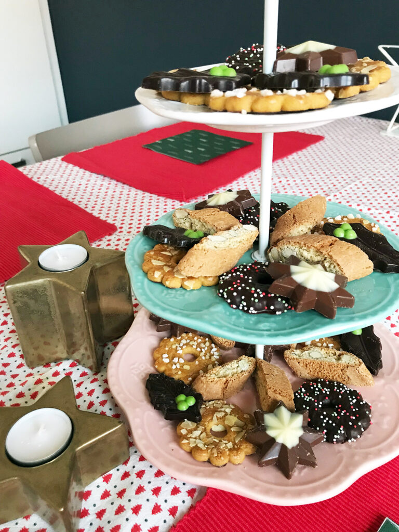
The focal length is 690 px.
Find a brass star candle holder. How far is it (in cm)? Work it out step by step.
Location: (69, 301)
Endpoints: (30, 367), (96, 248)
Size in pixels = √((96 − 30)² + (367 − 248)²) = 136 px
Physical size ≈ 11.6 cm
Distance = focal length × physical size ÷ size in pixels = 690 × 11.6 ÷ 136 = 58.9 cm
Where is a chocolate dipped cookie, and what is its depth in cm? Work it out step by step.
Location: (194, 81)
Endpoints: (142, 81), (250, 81)
Size in pixels = 250 − 142 = 108 px
Physical size ≈ 7.2 cm
Distance = focal length × physical size ÷ size in pixels = 690 × 7.2 ÷ 108 = 46.0 cm
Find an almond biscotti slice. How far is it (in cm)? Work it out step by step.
Location: (324, 253)
Endpoints: (273, 245), (372, 265)
Size in pixels = √((372 − 273)² + (265 − 245)²) = 101 px
Physical size ≈ 7.4 cm
Distance = focal length × physical size ÷ size in pixels = 690 × 7.4 ÷ 101 = 50.6 cm
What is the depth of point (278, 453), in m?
0.478
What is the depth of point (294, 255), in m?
0.507
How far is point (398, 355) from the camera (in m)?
0.575
